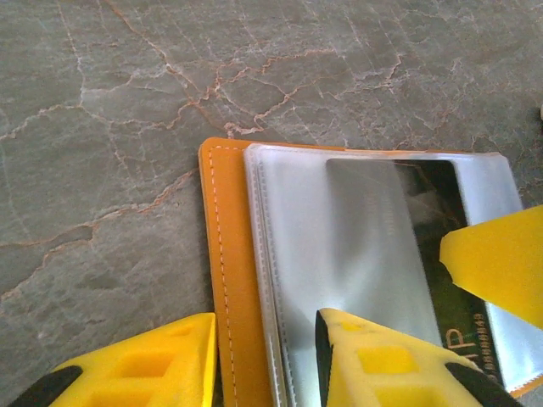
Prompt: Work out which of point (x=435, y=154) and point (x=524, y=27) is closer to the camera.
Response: point (x=435, y=154)

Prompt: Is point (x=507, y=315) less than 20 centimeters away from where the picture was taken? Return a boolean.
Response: true

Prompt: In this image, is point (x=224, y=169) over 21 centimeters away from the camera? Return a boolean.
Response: false

